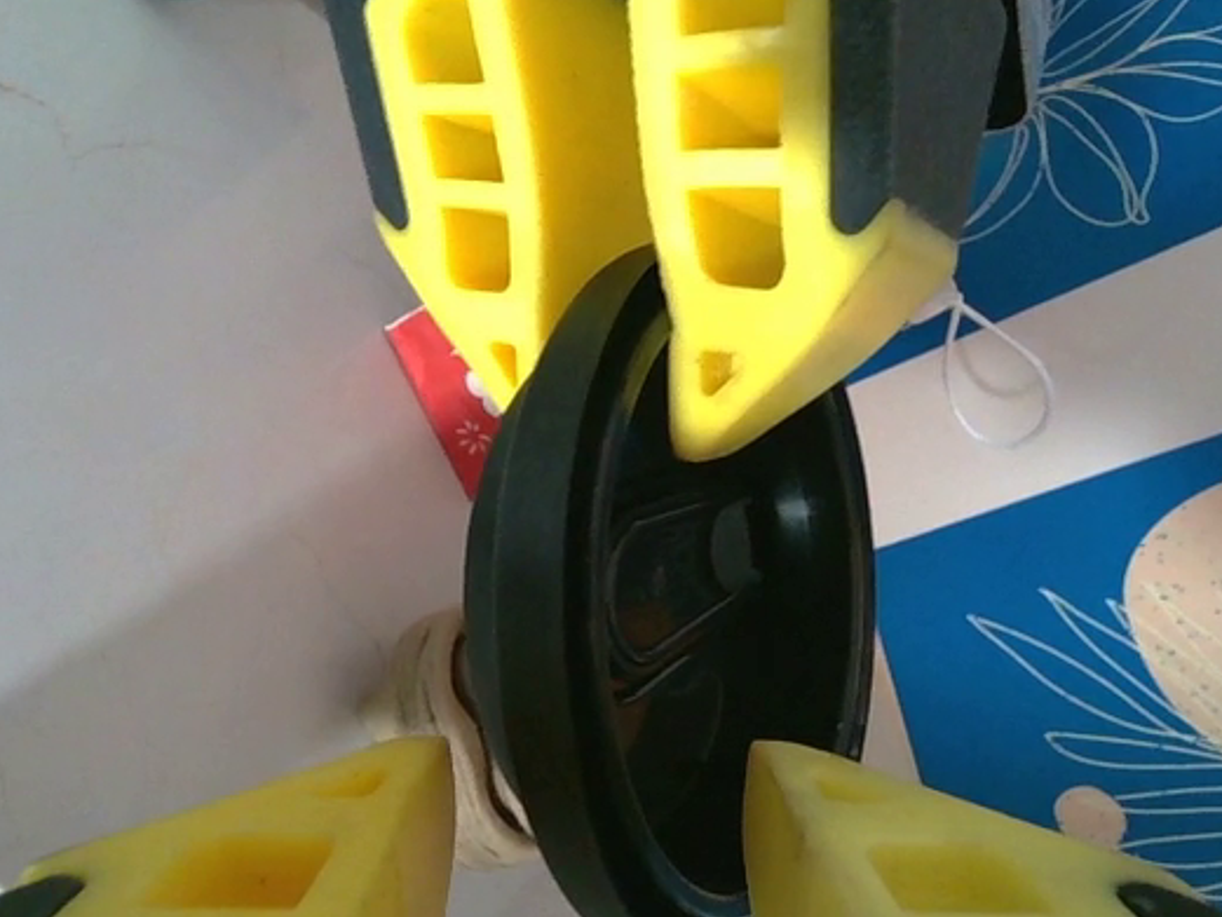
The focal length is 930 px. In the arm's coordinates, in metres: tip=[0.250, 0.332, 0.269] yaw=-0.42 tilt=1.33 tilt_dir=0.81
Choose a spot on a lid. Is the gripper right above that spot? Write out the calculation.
Lid: at (671, 610)
Where the gripper would land: (604, 782)
Gap right in the picture ≈ 0.018 m
Gap up in the picture ≈ 0.030 m
Picture right, in the arm's axes = (cos(yaw), sin(yaw)) = (cos(-0.42), sin(-0.42)) = (0.913, -0.408)
Picture up, in the arm's axes = (-sin(yaw), cos(yaw)) = (0.408, 0.913)
Move = gap right × picture right + gap up × picture up = 0.018 × (0.913, -0.408) + 0.030 × (0.408, 0.913) = (0.029, 0.020) m
New position = tip + move = (0.250, 0.332) + (0.029, 0.020) = (0.279, 0.352) m
Length of the move = √(0.029² + 0.020²) = 0.035 m
Lined up (within 0.02 m)? 0.035 ≥ 0.02, so no
